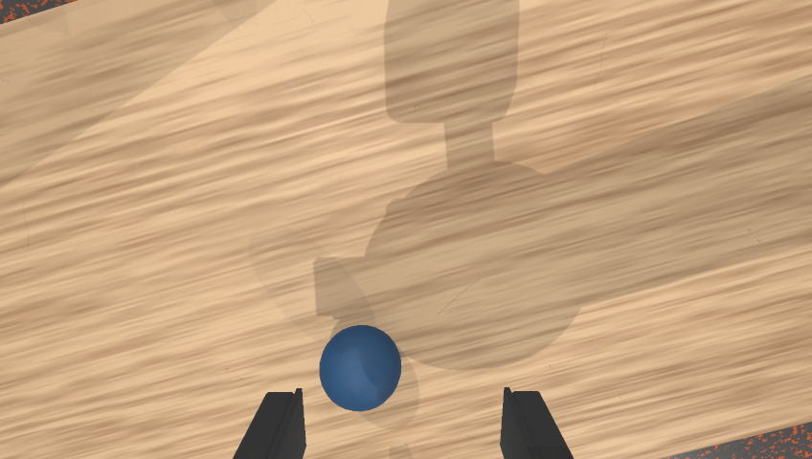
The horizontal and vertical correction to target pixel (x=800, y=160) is 156 mm to the right and 59 mm up.
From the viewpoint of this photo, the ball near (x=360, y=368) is 137 mm away.
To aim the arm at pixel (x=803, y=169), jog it 158 mm to the right and 55 mm up.
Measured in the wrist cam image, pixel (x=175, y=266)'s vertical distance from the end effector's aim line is 17 mm up.
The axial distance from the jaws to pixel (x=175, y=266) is 64 mm.
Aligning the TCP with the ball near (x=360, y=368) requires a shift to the left.
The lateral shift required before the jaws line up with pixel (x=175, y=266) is 91 mm to the left.
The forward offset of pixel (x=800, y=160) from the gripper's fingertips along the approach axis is 69 mm.
